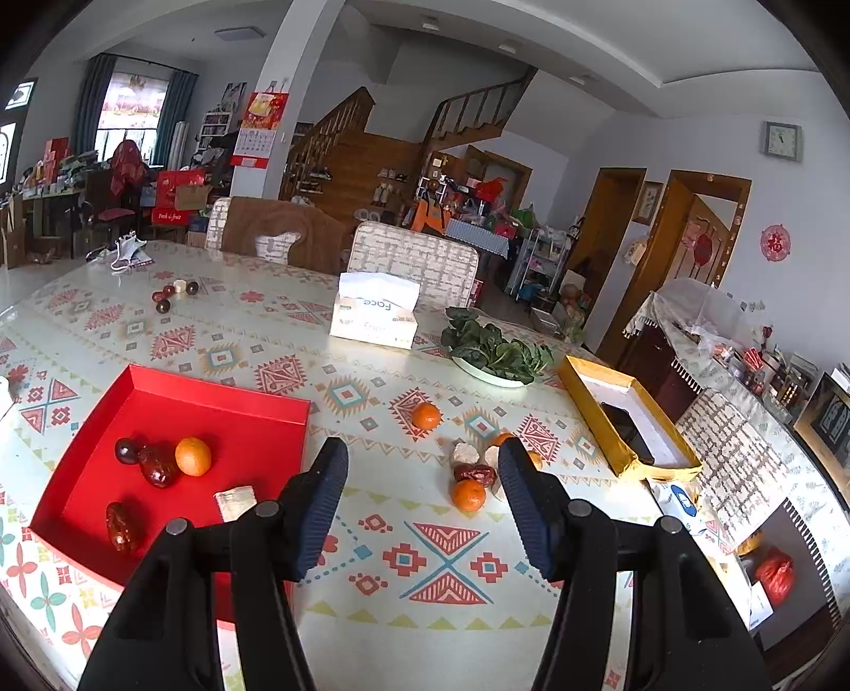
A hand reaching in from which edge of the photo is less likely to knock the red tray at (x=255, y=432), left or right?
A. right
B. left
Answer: A.
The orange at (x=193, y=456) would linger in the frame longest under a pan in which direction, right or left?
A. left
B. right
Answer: A.
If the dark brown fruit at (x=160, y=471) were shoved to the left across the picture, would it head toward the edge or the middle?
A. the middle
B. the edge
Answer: B.
